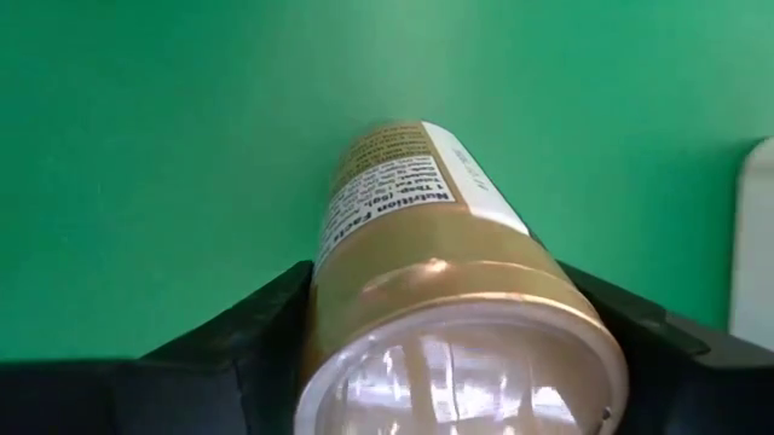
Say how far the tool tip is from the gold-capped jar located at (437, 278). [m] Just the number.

0.045

